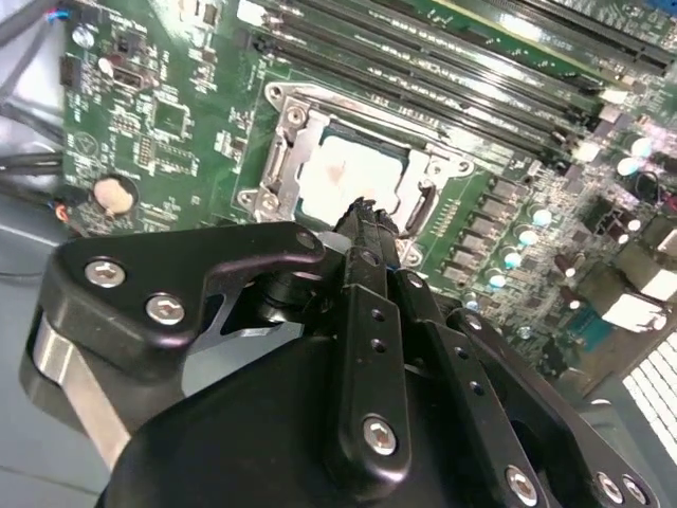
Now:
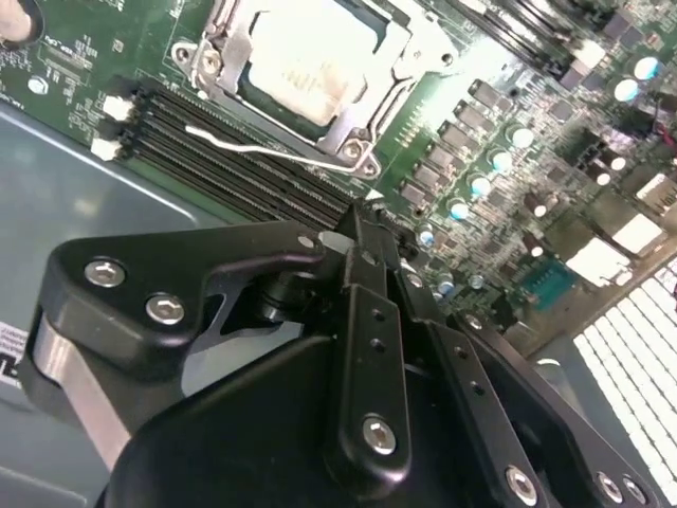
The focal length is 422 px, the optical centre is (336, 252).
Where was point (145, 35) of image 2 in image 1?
[215, 189]
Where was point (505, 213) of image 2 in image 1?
[539, 273]
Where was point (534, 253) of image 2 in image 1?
[572, 306]
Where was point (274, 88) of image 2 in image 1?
[323, 214]
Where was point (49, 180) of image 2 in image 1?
hidden
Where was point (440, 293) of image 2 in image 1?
hidden
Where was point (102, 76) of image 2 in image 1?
[185, 223]
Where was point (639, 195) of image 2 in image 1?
[659, 248]
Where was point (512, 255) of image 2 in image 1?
[553, 306]
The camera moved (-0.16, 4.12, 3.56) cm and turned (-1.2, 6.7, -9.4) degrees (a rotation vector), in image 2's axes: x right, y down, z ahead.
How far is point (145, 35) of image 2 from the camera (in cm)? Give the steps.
Same point in image 1: (215, 189)
Lens distortion: small
With the camera's turn undone = (215, 189) rotated by (1.2, -6.7, 9.4) degrees = (173, 153)
Shift in y = 153 - 35 = 118 px
Pixels from centre = 153 - 252 = -99 px
Depth = (focal length · move down - pixels from centre · move ahead) / shift = (422 · 4.12 - (-99) · 3.56) / 118 = (1738.64 - (-352.44)) / 118 = 2091.08 / 118 = 17.7 cm
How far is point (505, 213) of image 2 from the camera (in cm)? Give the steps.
Same point in image 1: (539, 273)
Lens distortion: small
With the camera's turn undone = (539, 273) rotated by (1.2, -6.7, 9.4) degrees = (476, 291)
Shift in y = 291 - 213 = 78 px
Pixels from centre = 291 - 252 = 39 px
Depth = (focal length · move down - pixels from centre · move ahead) / shift = (422 · 4.12 - 39 · 3.56) / 78 = (1738.64 - 138.84) / 78 = 1599.8 / 78 = 20.5 cm
